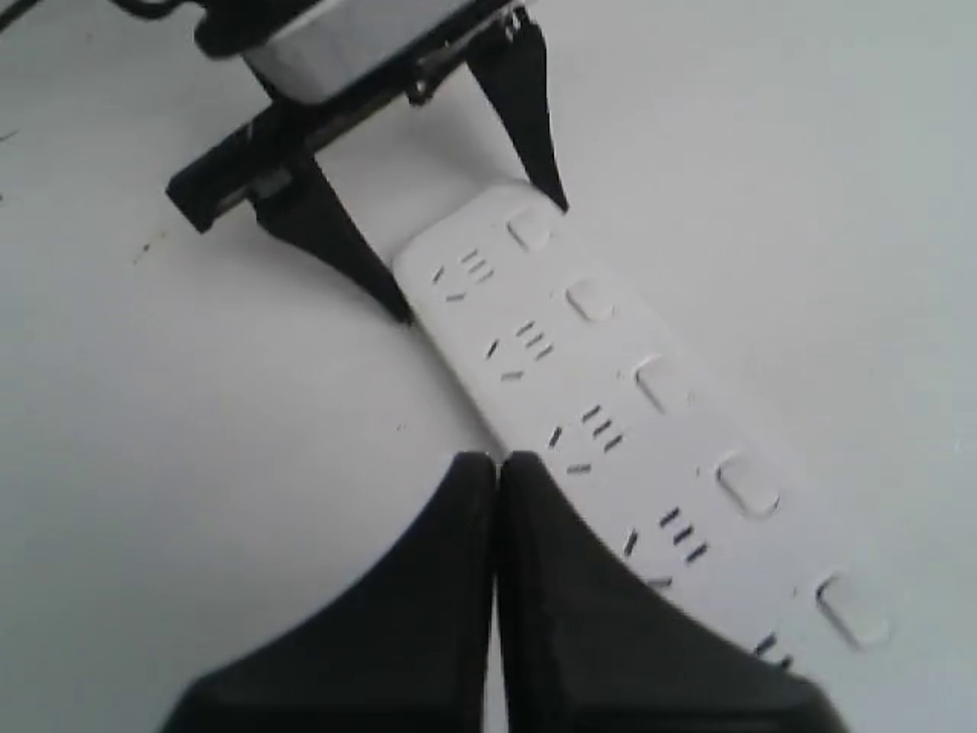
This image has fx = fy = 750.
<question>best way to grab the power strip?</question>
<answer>Grip across its narrow width, by the long sides.</answer>
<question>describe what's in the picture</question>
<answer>A black two-fingered gripper straddles one end of a white power strip on a pale surface, with dark, blurry jaws at the bottom edge of the view.</answer>
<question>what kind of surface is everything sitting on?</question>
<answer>A plain, pale surface with a few small dark marks on it.</answer>
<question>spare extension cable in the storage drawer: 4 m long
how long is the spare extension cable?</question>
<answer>4 m</answer>
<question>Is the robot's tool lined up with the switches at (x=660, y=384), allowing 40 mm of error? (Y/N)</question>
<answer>N</answer>
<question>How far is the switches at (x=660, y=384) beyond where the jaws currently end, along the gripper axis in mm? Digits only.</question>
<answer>132</answer>
